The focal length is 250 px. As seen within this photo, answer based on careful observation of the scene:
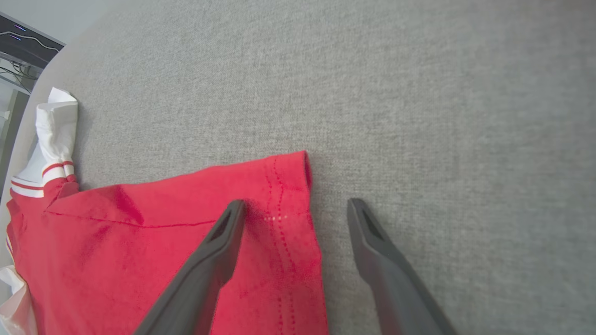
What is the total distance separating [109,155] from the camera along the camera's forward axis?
0.20 m

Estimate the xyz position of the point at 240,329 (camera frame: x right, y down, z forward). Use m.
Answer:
(-0.024, 0.068, 0.106)

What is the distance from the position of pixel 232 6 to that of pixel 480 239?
19.1cm

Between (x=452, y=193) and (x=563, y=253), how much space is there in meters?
0.03

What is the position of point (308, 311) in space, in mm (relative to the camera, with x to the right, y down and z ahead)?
(4, 54, 96)

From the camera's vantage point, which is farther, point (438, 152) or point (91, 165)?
point (91, 165)

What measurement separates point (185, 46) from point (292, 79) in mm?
111

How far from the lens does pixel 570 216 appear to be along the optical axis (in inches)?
2.75

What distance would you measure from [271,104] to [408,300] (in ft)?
0.33

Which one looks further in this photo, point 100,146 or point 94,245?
point 100,146

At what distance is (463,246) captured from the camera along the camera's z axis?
0.262ft

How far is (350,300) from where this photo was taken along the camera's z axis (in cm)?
9.2

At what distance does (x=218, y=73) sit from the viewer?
0.16 metres

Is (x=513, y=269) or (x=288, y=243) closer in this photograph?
(x=513, y=269)

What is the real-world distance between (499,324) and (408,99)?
0.08m

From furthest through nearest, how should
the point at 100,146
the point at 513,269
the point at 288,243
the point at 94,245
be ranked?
the point at 100,146
the point at 94,245
the point at 288,243
the point at 513,269

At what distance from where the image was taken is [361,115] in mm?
105

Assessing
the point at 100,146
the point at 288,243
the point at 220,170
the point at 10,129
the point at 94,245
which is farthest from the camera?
the point at 10,129

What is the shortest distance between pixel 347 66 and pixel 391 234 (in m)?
0.07

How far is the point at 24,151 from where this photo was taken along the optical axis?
1.194 feet

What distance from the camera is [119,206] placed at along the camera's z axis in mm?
153

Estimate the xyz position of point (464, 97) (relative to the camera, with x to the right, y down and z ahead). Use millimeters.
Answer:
(59, -25, 89)

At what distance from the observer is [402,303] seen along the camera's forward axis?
62 millimetres
